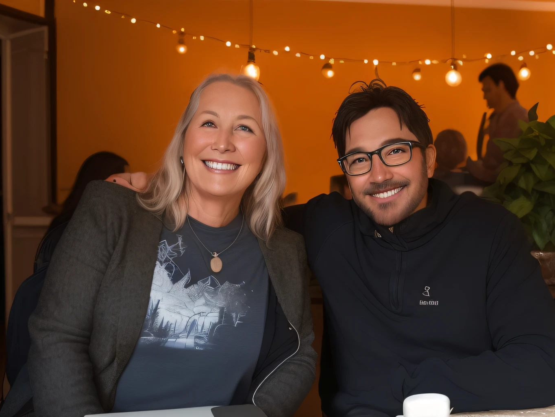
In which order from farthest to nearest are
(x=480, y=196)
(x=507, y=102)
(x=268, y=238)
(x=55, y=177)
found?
(x=507, y=102), (x=55, y=177), (x=480, y=196), (x=268, y=238)

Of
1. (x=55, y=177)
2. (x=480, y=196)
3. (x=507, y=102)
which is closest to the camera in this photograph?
(x=480, y=196)

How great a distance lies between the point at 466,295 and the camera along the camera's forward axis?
150cm

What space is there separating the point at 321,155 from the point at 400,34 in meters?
1.29

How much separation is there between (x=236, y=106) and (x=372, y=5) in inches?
140

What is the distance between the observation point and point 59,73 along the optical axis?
3.98m

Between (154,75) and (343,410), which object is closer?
(343,410)

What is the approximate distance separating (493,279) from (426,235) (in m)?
0.22

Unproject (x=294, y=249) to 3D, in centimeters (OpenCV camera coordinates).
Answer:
(5, 12, 160)

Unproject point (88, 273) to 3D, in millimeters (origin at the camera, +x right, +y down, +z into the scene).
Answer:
(-462, 159, 1281)

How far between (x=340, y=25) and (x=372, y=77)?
53 centimetres

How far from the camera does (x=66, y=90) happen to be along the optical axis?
400 cm

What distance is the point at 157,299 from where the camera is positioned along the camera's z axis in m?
1.35

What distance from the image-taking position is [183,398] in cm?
133

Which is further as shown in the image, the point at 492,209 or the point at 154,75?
the point at 154,75

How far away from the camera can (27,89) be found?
3830 millimetres

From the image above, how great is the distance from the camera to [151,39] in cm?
422

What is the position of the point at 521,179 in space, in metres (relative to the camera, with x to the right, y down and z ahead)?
(0.93, -0.11, 1.98)

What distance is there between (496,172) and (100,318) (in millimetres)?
3961

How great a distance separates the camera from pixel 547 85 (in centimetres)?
463

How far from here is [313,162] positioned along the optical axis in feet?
15.1

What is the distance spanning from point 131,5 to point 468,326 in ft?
12.3
